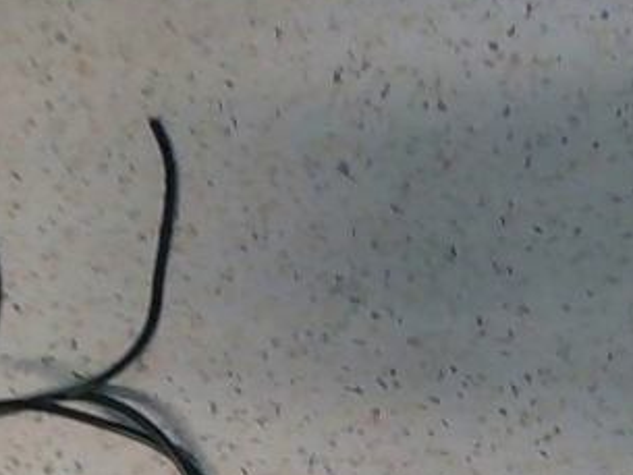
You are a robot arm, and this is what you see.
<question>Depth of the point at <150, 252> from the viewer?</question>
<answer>256 millimetres.</answer>
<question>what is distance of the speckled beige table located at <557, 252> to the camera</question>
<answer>242 millimetres.</answer>
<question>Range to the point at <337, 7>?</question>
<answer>275 millimetres.</answer>
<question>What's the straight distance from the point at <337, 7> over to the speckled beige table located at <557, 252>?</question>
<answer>105 millimetres.</answer>
